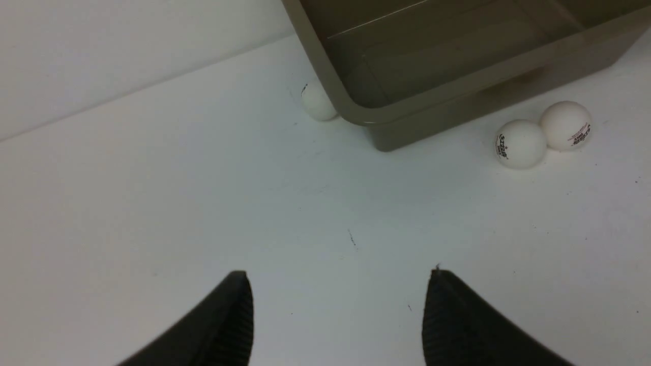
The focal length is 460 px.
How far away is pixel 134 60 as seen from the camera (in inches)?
18.91

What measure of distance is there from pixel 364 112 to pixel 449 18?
0.769 feet

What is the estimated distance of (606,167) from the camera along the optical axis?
0.386m

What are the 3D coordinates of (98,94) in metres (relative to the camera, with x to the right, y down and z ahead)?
(-0.246, -0.101, 0.497)

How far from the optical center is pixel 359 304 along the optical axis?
354 millimetres

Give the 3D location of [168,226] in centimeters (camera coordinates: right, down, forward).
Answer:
(-14.3, 3.4, 41.5)

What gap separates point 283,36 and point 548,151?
307 millimetres

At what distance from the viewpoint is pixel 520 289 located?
0.343 m

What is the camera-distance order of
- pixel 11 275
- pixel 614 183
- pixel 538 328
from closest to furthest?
pixel 538 328
pixel 614 183
pixel 11 275

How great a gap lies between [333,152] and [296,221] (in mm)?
79

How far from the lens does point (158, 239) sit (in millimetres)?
409

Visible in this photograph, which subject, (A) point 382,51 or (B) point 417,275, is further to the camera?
(A) point 382,51

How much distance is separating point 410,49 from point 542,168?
18.5 centimetres

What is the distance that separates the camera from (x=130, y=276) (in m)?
0.393

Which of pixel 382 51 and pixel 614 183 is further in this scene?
pixel 382 51

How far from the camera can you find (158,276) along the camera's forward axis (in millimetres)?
390

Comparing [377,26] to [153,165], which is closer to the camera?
[153,165]

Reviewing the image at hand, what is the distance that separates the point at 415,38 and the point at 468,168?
16.8 cm

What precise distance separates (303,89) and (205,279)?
196mm

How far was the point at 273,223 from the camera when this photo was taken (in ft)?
1.316

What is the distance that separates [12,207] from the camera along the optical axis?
0.451 metres

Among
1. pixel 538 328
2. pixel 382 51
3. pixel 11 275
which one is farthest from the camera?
pixel 382 51

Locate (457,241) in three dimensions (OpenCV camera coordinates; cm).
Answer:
(10.5, 4.3, 37.0)
